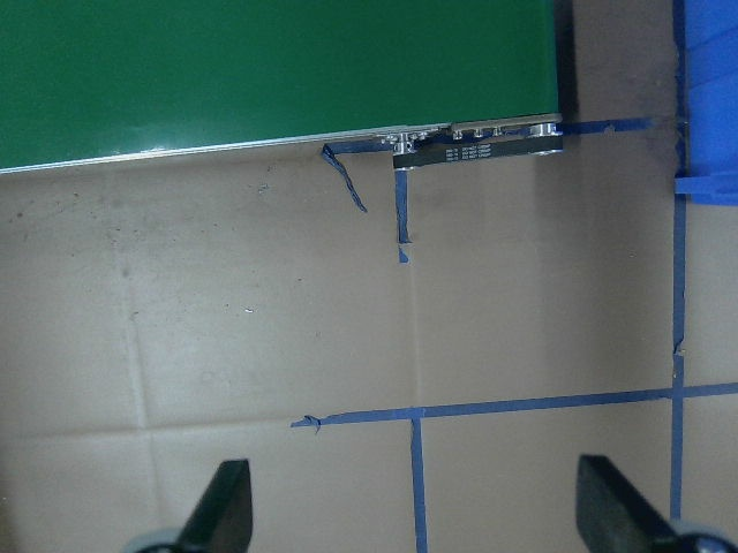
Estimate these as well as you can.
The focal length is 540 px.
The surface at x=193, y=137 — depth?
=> Around 15.0 in
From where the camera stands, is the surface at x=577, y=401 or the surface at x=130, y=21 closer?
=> The surface at x=130, y=21
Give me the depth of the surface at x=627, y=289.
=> Around 18.5 in
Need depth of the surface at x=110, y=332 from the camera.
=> Around 18.7 in
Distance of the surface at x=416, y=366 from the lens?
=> Around 18.9 in
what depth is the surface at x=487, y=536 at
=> Around 19.9 in
